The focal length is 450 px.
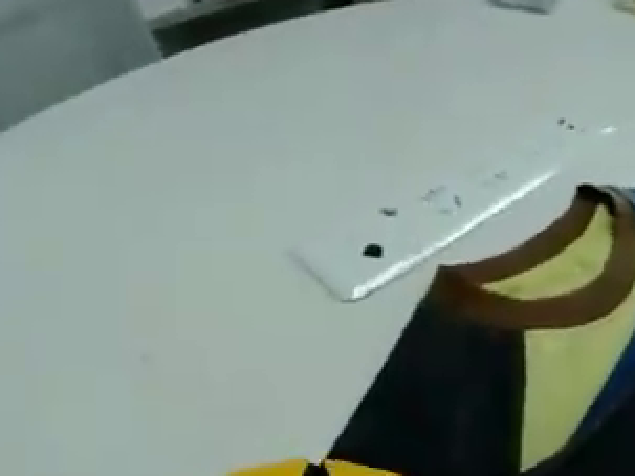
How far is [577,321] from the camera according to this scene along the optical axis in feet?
0.549

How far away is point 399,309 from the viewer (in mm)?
193

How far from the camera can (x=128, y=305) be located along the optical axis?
0.217 meters

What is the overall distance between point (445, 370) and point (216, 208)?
6.88 inches

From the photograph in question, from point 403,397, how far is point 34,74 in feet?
3.237

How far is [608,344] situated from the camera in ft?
0.509

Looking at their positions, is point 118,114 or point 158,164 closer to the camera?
point 158,164

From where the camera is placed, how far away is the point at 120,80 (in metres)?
0.607

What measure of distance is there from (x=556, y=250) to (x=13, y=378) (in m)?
0.289

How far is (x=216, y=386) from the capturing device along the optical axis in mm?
172

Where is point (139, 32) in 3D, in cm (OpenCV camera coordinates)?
(-41.3, -48.7, 90.8)

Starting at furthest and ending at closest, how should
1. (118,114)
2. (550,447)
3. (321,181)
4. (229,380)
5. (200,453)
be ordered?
(118,114) → (321,181) → (229,380) → (200,453) → (550,447)

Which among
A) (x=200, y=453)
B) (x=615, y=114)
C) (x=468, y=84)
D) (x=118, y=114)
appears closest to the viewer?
(x=200, y=453)

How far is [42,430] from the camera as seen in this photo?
0.159 meters

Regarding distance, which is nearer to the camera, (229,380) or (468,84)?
(229,380)

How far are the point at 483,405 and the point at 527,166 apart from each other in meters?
0.187

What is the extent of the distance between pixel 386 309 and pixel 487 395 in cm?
6.2

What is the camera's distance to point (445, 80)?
41.0cm

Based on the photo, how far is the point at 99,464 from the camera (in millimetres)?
146

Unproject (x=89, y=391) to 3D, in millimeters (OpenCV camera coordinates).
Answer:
(-104, 68, 175)

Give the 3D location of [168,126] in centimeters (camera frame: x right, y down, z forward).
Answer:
(-14.2, -10.8, 40.3)

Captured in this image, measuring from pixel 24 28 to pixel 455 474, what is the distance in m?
1.054

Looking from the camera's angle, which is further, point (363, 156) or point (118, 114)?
point (118, 114)
